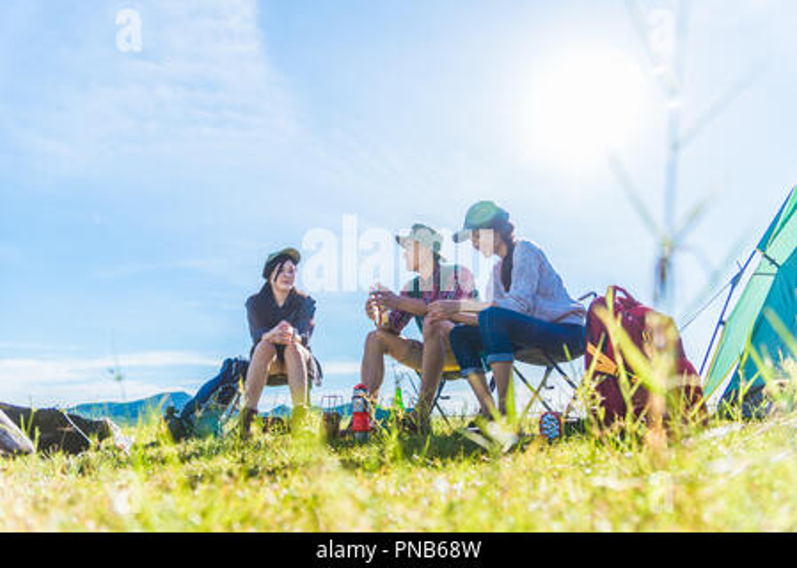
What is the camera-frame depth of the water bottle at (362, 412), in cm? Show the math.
Opposite edges: (362, 384), (359, 441)
Real size across the line of sight ~ 35.6 cm
Apparent size = sqrt((362 - 359)**2 + (441 - 384)**2) = 57 px
Focal length ~ 660 px
Depth = focal length * real size / apparent size = 660 * 35.6 / 57 = 412.2 cm
